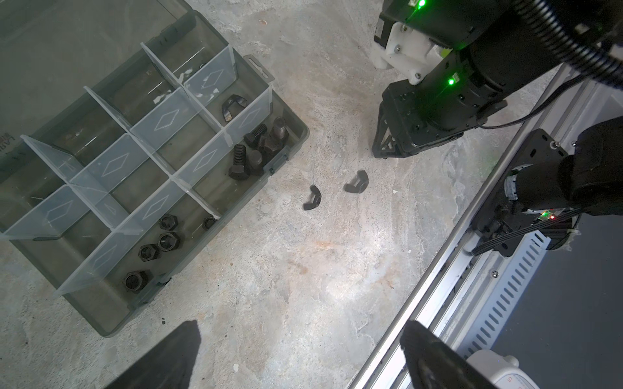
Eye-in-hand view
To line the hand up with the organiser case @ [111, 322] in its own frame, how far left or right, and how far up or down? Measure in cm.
left by 20.0 cm, down by 11.8 cm
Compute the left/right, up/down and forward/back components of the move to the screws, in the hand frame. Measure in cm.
left by 5.5 cm, up by 1.6 cm, forward by 18.7 cm
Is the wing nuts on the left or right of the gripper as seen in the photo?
right
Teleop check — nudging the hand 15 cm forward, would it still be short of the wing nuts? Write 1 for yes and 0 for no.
1
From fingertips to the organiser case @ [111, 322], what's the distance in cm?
24.8 cm
